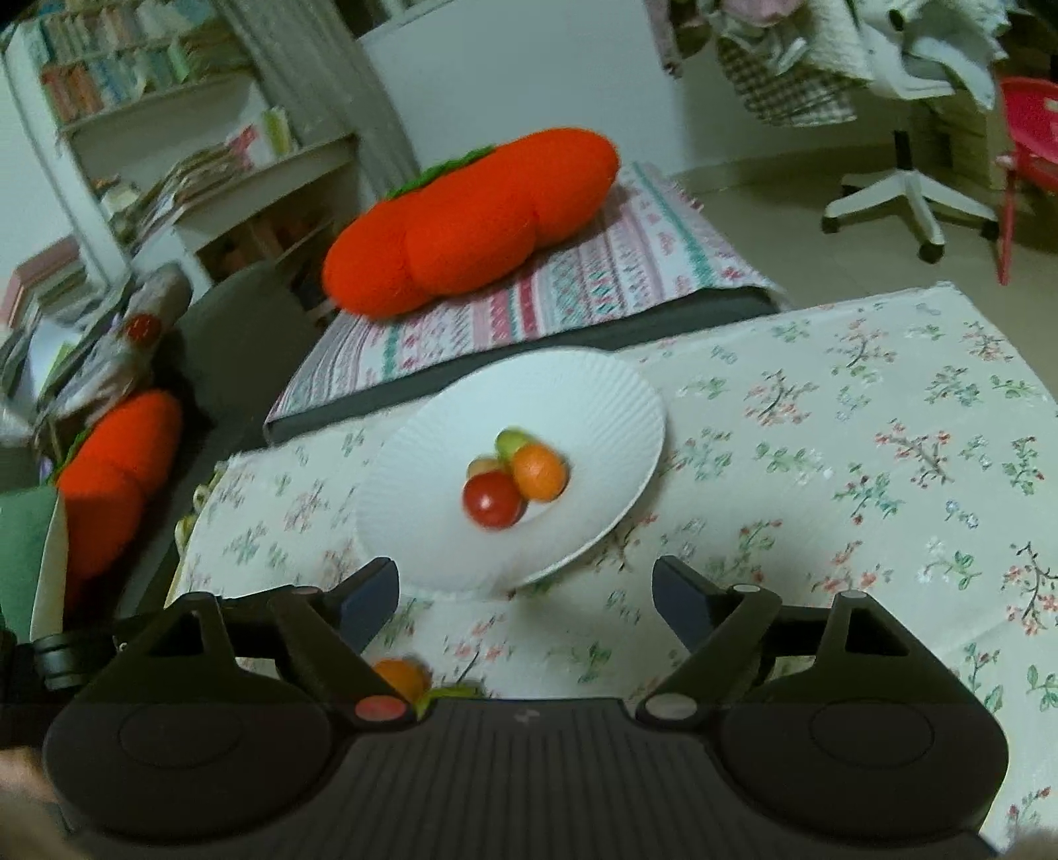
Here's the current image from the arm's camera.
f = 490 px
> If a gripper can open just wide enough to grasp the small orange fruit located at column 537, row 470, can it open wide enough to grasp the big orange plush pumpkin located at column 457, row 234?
No
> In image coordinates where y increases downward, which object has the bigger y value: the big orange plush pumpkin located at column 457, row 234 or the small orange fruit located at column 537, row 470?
The small orange fruit
